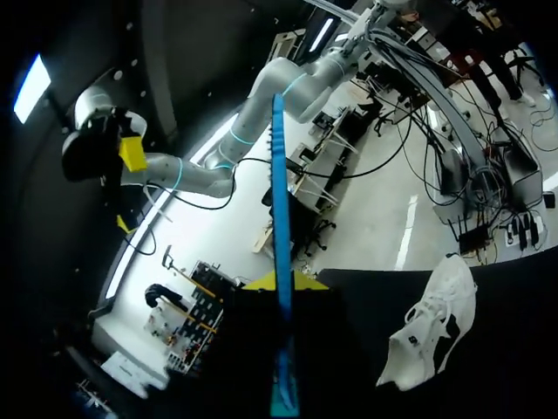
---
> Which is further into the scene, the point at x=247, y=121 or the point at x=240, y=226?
point at x=240, y=226
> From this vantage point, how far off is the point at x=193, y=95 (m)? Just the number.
2.76
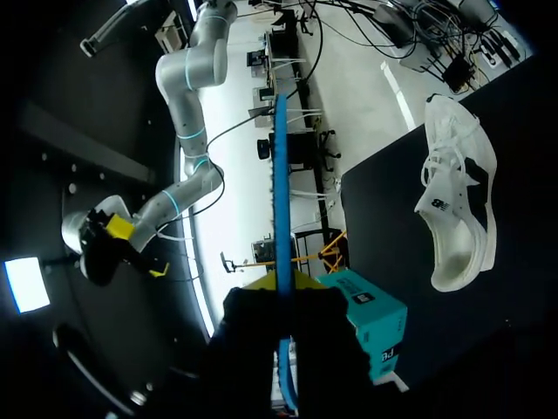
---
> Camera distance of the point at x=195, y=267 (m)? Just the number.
2.89
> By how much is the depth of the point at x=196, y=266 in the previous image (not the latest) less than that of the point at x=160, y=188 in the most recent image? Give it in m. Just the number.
0.41
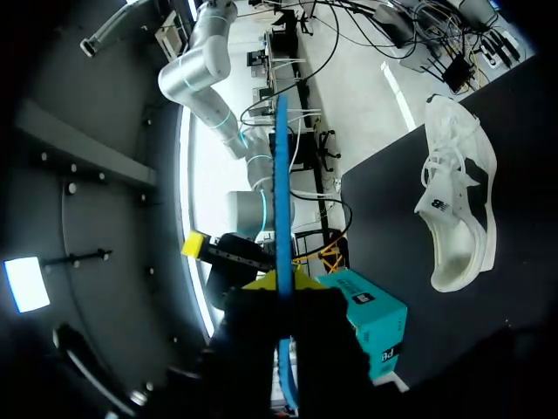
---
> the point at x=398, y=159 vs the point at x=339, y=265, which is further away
point at x=339, y=265
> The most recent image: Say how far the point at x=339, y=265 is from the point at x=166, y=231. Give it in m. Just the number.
3.03
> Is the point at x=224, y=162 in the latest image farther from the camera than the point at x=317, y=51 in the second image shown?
Yes
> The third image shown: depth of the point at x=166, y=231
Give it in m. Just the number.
2.85
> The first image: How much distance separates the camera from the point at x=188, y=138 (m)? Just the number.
3.01
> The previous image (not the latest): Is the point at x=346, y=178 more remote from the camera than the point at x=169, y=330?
No
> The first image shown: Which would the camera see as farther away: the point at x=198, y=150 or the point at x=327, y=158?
point at x=327, y=158
